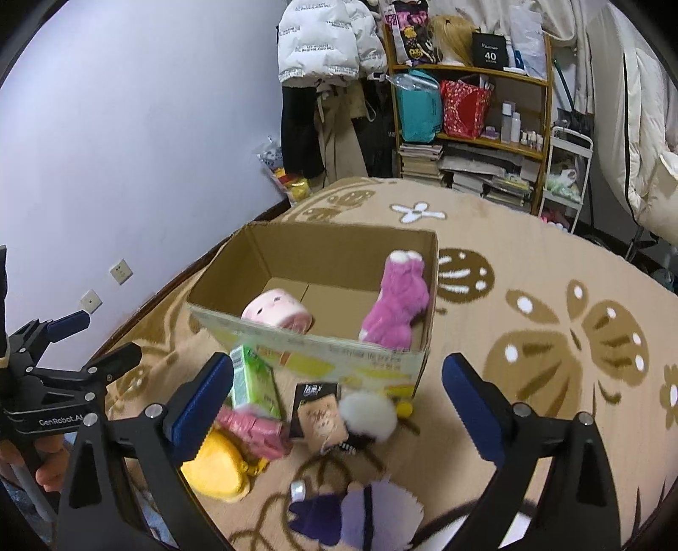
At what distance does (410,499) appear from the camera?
15.4 cm

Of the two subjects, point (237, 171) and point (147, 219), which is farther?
point (237, 171)

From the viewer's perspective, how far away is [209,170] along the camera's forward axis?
101.9 cm

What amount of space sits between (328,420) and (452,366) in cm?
16.8

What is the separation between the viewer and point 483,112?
0.793 meters

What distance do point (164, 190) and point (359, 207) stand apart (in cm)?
89.7

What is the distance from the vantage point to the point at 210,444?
0.595 ft

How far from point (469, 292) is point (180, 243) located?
1185mm

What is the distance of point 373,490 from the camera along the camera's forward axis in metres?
0.161

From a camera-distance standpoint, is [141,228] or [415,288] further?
[141,228]

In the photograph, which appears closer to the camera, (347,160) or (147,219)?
(147,219)

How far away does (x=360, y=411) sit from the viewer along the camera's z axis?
21.2cm

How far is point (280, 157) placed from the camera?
1.131 metres

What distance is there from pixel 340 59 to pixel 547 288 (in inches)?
35.85

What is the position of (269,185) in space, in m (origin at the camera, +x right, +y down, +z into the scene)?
(-0.373, -0.519, 1.316)

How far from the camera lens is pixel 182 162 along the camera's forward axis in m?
0.903

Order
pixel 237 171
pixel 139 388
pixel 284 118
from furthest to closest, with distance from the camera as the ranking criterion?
pixel 237 171 → pixel 284 118 → pixel 139 388

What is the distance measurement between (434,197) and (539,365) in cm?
41.1

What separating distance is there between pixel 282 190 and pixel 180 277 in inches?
26.74

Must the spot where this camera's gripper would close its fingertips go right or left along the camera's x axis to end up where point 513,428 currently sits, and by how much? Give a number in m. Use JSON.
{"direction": "right", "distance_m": 0.053}

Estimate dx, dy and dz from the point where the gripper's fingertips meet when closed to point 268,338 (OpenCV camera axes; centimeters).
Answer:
(-6.2, 1.4, 9.3)

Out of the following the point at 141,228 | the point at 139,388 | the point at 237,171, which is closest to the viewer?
the point at 139,388

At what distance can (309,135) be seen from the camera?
1.030 meters

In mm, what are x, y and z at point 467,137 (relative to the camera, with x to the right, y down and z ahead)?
(545, -605, 882)

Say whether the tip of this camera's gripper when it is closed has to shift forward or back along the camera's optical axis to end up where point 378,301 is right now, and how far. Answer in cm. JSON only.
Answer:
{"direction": "forward", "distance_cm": 12.9}

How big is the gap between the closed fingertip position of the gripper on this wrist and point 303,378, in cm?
17.6

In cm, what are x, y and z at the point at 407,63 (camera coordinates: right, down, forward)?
(29.1, -91.1, 78.0)
